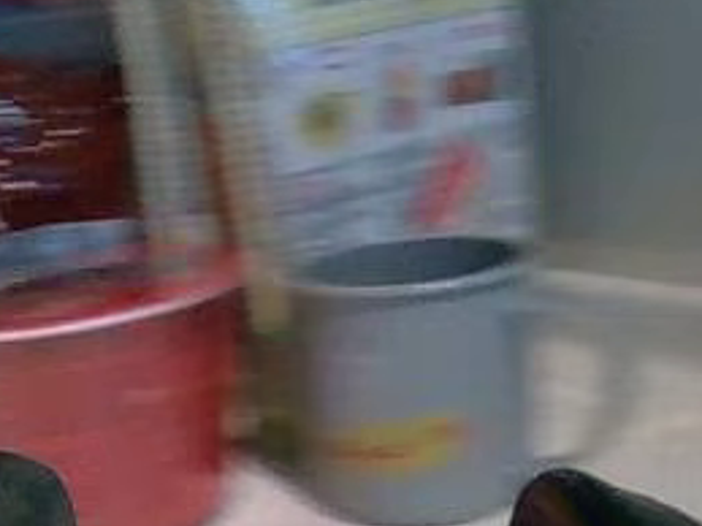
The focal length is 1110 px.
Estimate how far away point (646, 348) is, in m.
0.463
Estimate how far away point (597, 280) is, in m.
0.481
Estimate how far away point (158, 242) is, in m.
0.443
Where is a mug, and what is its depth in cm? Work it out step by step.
Pixel: (405, 380)
Opposite edges: (288, 386), (527, 380)
Size in the image = sqrt((527 - 288)^2 + (386 - 380)^2) = 239 px
Real size ≈ 7.6 cm
Depth = focal length * real size / size in the image = 1110 * 7.6 / 239 = 35.3 cm
